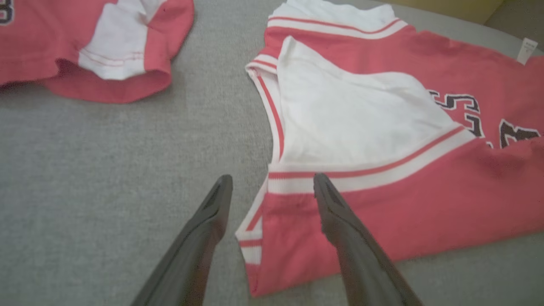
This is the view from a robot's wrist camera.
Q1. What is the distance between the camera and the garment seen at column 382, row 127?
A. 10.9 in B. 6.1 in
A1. B

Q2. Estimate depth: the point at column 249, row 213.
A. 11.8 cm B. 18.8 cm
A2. A

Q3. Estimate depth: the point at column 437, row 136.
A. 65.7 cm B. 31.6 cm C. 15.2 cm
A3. C

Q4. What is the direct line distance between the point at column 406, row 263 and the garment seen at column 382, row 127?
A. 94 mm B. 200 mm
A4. A

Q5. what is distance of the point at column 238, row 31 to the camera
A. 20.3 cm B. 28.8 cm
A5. A

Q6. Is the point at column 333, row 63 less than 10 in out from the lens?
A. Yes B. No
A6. A

